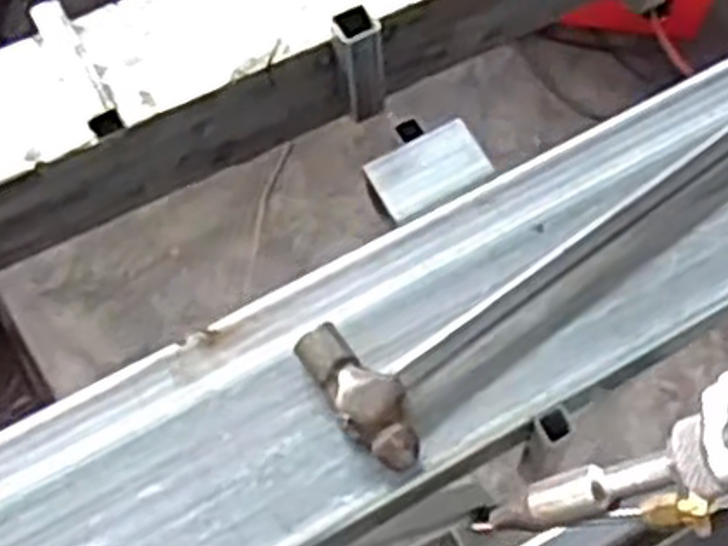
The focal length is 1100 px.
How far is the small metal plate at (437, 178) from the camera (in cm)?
74.1
